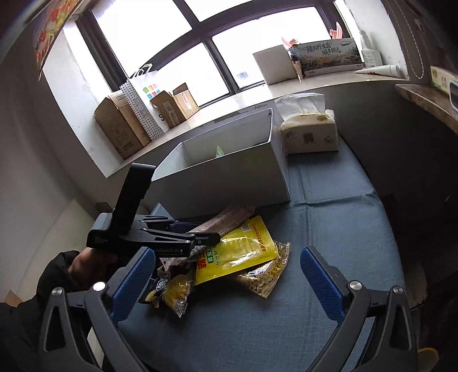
(1) In camera depth, does carrying the yellow bag at (248, 245) to the box at (115, 116) take it farther from the lens or closer to the lens?
Solution: farther
(2) For a robot that picked up the yellow bag at (248, 245), which way would it carry it to reach the box at (115, 116), left or right in the frame?
Solution: left
(3) With the yellow bag at (248, 245) as the reference, is the box at (115, 116) down or up on screen?
Solution: up
